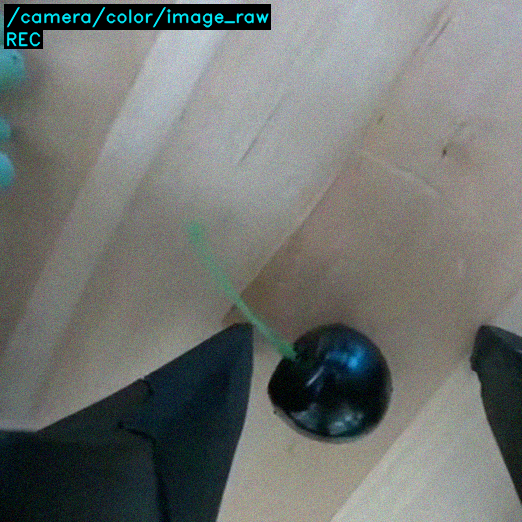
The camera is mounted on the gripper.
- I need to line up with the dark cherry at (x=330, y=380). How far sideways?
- Left: 0.3 inches.
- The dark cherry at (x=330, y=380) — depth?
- Approximately 3.5 inches.
